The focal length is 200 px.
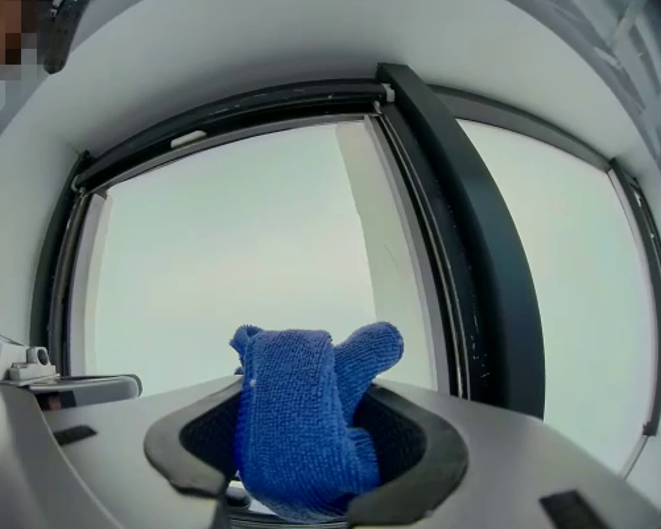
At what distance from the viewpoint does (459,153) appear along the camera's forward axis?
0.912ft

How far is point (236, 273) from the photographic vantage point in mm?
337

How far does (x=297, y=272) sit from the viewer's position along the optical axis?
1.123 ft

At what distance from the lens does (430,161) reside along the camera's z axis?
1.003 ft

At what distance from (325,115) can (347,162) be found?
0.351ft

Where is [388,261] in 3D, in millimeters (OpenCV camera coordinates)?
(102, -5, 350)

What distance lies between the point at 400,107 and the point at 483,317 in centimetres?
40.1

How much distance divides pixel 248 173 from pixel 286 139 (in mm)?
128

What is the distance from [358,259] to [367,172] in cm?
19.2

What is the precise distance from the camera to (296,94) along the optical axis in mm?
323

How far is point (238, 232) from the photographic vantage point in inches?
14.14

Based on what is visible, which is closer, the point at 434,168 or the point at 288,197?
the point at 434,168

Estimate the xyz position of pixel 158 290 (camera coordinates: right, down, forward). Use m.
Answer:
(-0.349, 0.051, 0.319)

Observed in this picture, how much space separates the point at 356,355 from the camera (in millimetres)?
91

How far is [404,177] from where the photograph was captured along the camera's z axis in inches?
13.21

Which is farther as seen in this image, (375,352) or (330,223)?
(330,223)

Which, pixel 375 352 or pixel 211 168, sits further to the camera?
pixel 211 168

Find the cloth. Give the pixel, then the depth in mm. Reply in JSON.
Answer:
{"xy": [301, 421], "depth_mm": 63}
